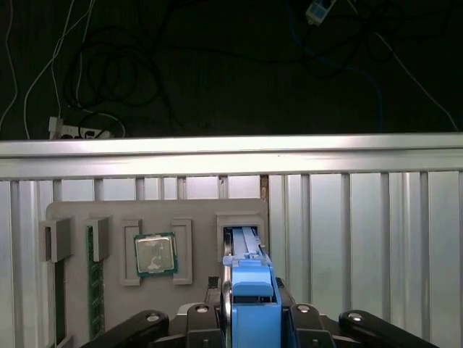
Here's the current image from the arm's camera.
From the camera's viewpoint, the closer of the disk at (x=252, y=281) and the processor chip at (x=155, y=254) is the disk.
